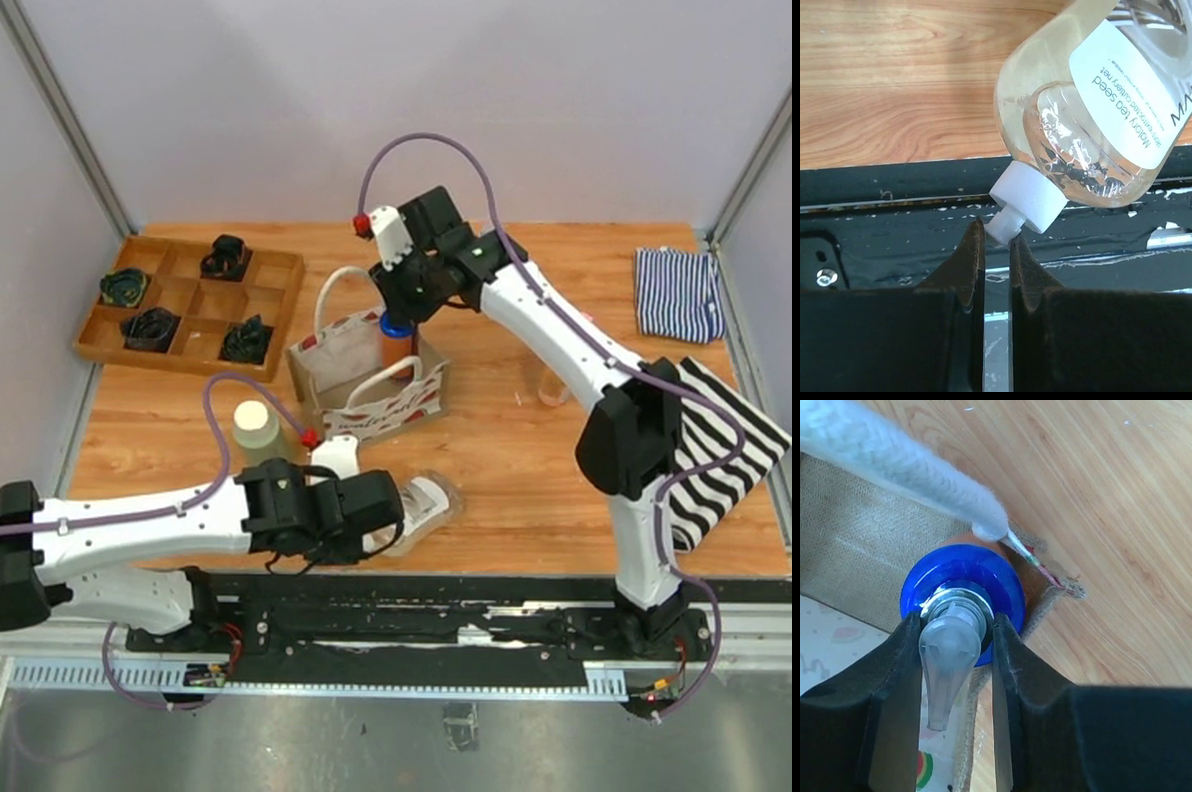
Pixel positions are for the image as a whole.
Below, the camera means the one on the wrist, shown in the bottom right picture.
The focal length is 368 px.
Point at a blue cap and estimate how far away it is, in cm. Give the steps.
Position in the image: (1002, 588)
Edge pixels: (908, 577), (1022, 591)
Span in pixels = √((1022 - 908)² + (591 - 577)²) = 115 px
Real span ≈ 5.3 cm
Distance from the camera = focal length × real span / span in pixels = 368 × 5.3 / 115 = 17.0 cm
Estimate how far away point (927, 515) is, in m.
0.303
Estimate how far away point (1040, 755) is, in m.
0.053
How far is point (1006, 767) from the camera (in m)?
0.077
